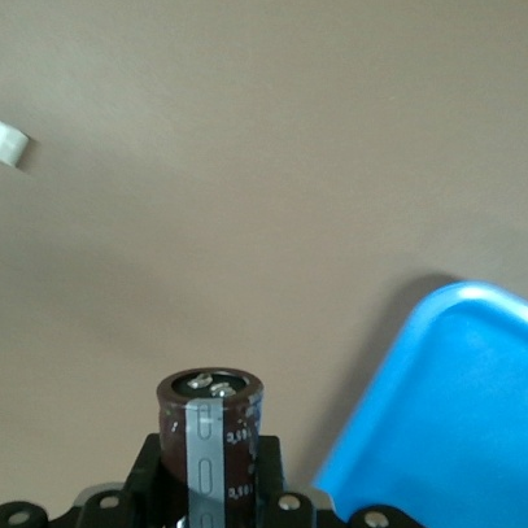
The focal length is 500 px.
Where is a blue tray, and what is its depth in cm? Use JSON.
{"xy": [502, 424], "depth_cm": 34.4}
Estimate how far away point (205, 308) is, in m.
0.366
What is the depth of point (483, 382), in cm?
34.3
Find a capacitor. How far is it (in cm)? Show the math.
Location: (210, 405)
Opposite edges: (171, 482), (254, 482)
Size in pixels = 254 - 171 = 83 px
True size ≈ 2.2 cm
Depth = focal length * true size / size in pixels = 500 * 2.2 / 83 = 13.3 cm
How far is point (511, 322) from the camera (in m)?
0.313
